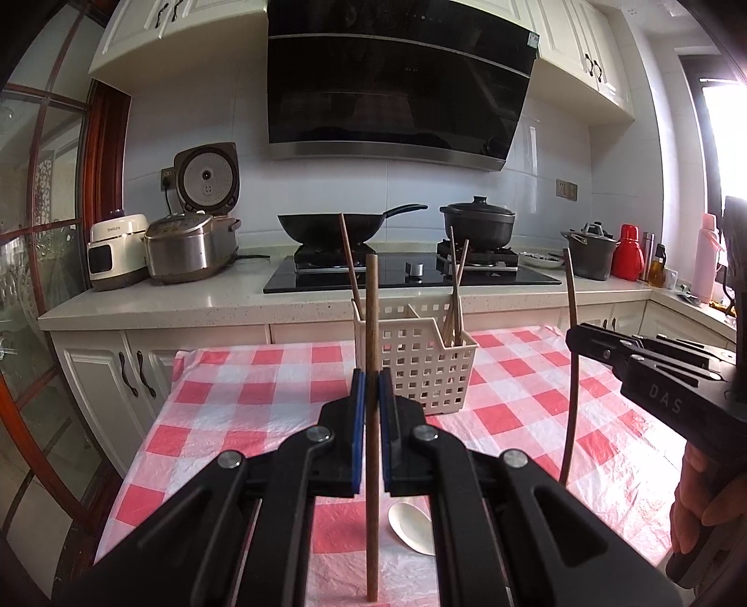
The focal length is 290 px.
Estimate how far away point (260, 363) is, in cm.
49.5
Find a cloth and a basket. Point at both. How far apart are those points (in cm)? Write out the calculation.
Cloth: pixel (245, 397), depth: about 39.7 cm
Basket: pixel (429, 371), depth: about 34.3 cm
Offset in the image plane: about 27.0 cm
Depth offset = 39.7 - 34.3 = 5.4 cm
Distance = sqrt(offset in the image plane^2 + depth offset^2) = sqrt(27.0^2 + 5.4^2) = 27.5 cm
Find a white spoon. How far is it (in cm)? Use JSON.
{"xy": [411, 523], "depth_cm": 21.1}
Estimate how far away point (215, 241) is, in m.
0.726
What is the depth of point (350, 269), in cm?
35.4
